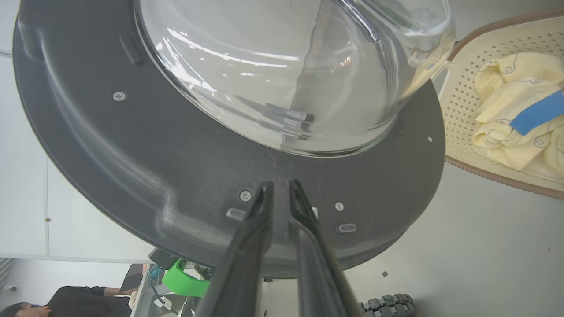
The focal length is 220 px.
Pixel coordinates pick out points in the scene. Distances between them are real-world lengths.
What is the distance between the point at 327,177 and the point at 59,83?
15.4 centimetres

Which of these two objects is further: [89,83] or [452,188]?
[452,188]

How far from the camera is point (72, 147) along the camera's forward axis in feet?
0.34

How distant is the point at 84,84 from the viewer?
111mm

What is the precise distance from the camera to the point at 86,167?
0.10 metres

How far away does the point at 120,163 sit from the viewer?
105 millimetres

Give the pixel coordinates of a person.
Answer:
(66, 304)

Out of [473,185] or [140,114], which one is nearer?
[140,114]

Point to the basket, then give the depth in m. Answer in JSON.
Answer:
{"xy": [462, 101], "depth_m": 0.417}

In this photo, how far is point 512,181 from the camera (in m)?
0.35

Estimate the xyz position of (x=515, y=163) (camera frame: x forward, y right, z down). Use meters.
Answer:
(0.335, 0.377, 0.010)

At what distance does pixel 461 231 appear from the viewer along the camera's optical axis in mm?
457

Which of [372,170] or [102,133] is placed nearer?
[102,133]

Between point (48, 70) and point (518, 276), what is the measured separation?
0.64 meters

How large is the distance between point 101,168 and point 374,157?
16.3 centimetres

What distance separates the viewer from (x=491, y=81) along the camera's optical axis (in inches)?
15.40

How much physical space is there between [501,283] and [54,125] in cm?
62.8

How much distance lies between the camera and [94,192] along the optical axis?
99 mm

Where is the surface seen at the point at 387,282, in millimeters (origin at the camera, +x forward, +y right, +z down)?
(582, 288, 342)
